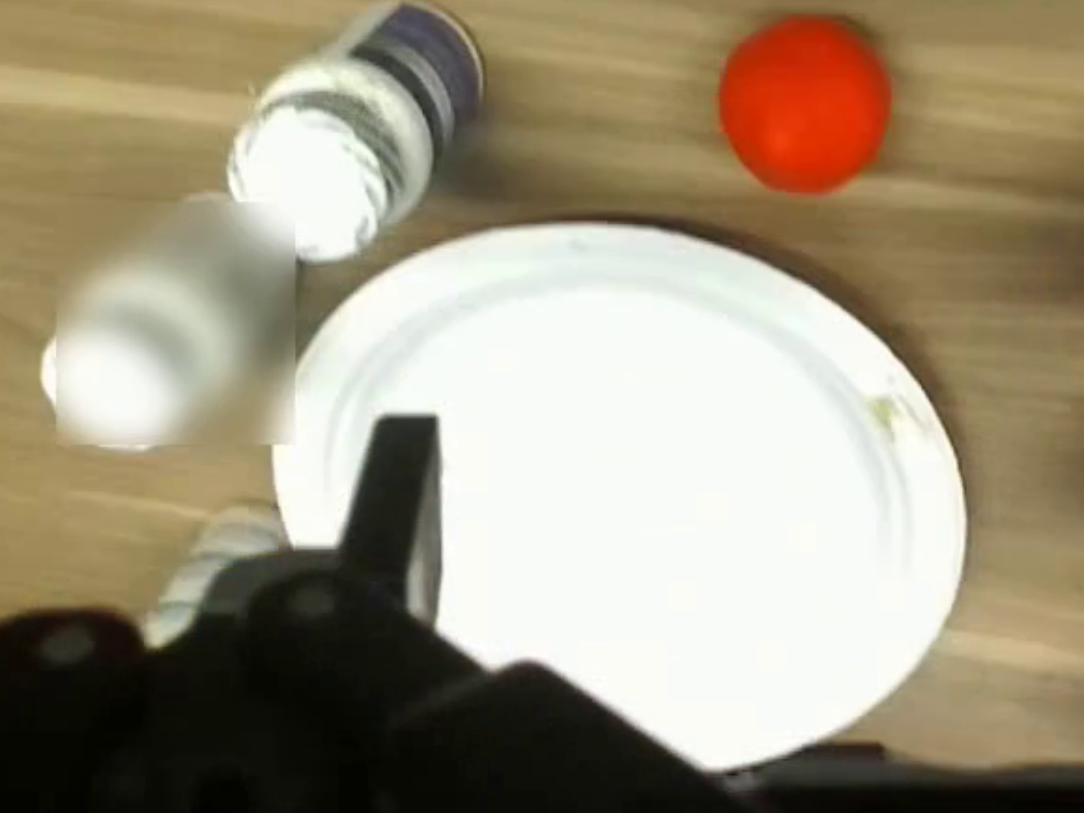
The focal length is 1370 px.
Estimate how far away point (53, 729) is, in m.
0.097
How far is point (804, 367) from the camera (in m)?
0.410
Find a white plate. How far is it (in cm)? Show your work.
Position in the image: (701, 484)
Edge pixels: (327, 323), (947, 614)
Apparent size = √((947 − 327)² + (614 − 323)²) = 685 px
Actual size ≈ 21.2 cm
Depth = focal length × actual size ÷ apparent size = 1370 × 21.2 ÷ 685 = 42.4 cm
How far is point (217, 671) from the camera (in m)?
0.112
